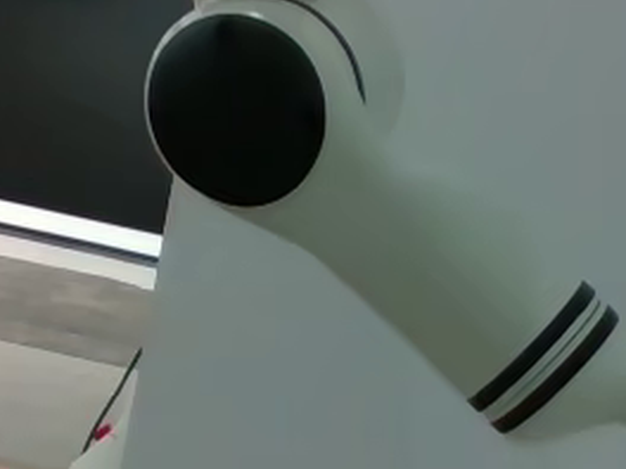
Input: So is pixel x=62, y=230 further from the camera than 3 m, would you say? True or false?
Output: True.
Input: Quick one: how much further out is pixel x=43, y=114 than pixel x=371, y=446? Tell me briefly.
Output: Roughly 4.632 m.
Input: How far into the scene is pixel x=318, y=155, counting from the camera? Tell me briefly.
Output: About 0.438 m.
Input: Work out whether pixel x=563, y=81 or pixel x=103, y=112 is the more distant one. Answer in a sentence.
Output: Pixel x=103, y=112 is farther.
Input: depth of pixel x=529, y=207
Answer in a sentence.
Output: Pixel x=529, y=207 sits about 0.757 m away.
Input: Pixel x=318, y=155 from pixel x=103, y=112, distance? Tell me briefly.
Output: Straight line: 4.993 m.
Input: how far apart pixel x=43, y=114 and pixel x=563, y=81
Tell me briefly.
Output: 4.801 m or so.
